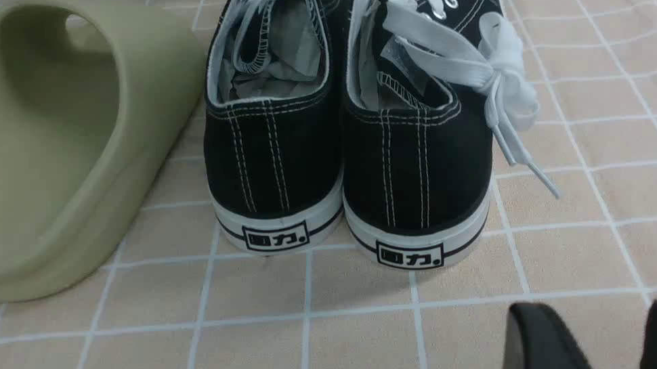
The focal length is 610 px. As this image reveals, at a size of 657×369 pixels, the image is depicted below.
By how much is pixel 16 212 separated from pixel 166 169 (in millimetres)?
82

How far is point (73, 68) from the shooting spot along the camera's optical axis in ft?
1.347

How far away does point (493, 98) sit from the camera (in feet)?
0.766

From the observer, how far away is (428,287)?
280 mm

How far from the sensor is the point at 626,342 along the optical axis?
0.811ft

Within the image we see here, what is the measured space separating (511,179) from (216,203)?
154 mm

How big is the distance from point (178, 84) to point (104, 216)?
0.109m

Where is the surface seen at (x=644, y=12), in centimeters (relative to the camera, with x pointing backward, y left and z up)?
(-43.1, -22.1, 12.0)

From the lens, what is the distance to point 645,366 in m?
0.115

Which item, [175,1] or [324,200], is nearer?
[324,200]

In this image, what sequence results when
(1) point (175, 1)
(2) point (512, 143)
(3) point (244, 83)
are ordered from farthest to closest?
(1) point (175, 1) > (3) point (244, 83) > (2) point (512, 143)

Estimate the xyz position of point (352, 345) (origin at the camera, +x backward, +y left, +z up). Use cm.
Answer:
(-26.2, -1.0, -6.9)

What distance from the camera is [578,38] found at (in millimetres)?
418

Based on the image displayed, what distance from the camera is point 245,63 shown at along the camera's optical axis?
0.978ft

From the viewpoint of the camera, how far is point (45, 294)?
0.299 m

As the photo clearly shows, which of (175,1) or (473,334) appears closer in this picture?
(473,334)

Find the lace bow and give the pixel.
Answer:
[501, 81]

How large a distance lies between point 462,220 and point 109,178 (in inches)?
6.97
